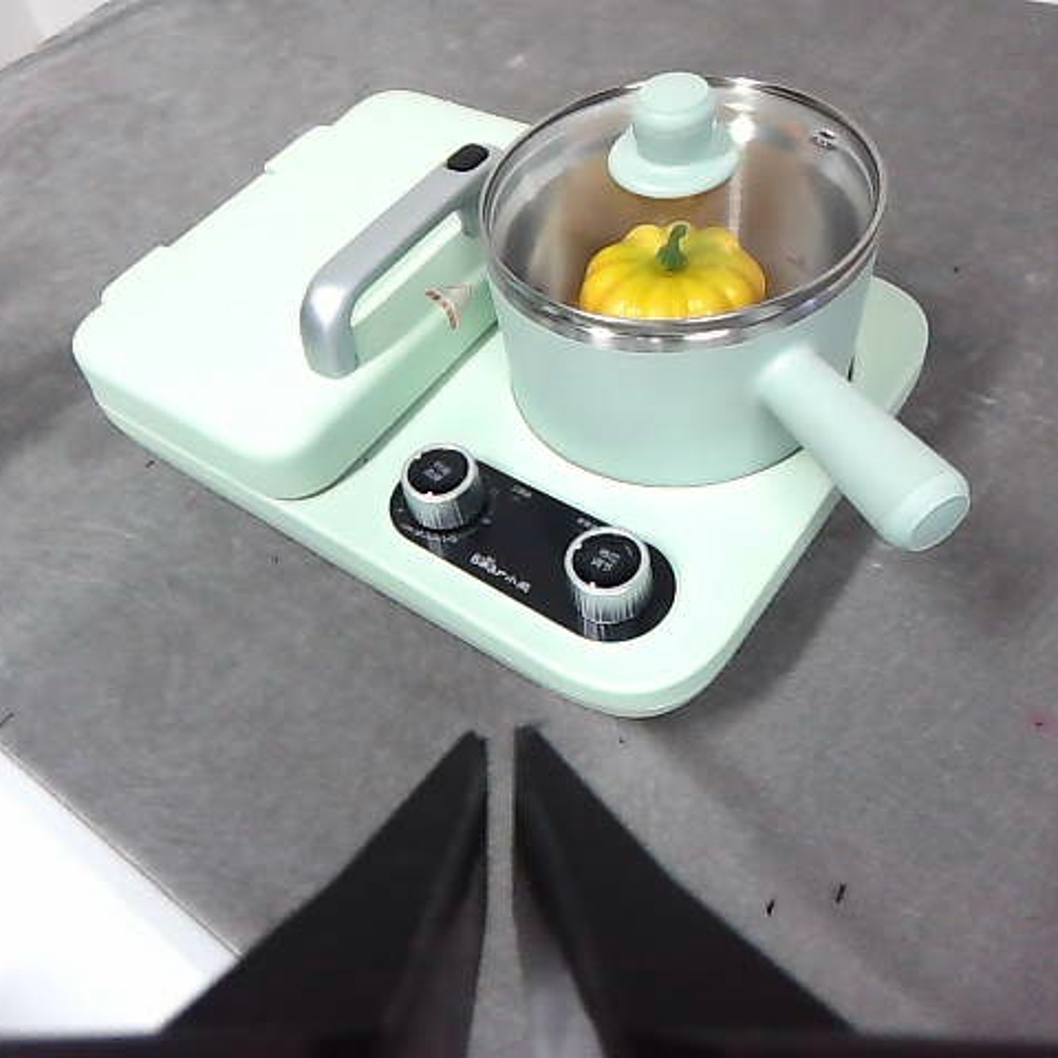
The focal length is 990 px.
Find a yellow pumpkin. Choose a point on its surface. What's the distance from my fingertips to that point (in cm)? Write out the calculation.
Where the fingertips would meet: at (503, 765), depth ~ 12.3 cm
Yellow pumpkin: at (677, 270), depth ~ 42.2 cm
Forward = object depth - fingertip depth = 42.2 - 12.3 = 29.9 cm
Right of the fingertips ~ 7.6 cm
Down from the fingertips ~ -13.9 cm
Distance = sqrt(forward**2 + right**2 + down**2) = sqrt(29.9**2 + 7.6**2 + (-13.9)**2) = 33.8 cm
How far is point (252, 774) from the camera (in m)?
0.426
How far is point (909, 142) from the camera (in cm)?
61.9
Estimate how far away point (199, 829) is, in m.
0.415
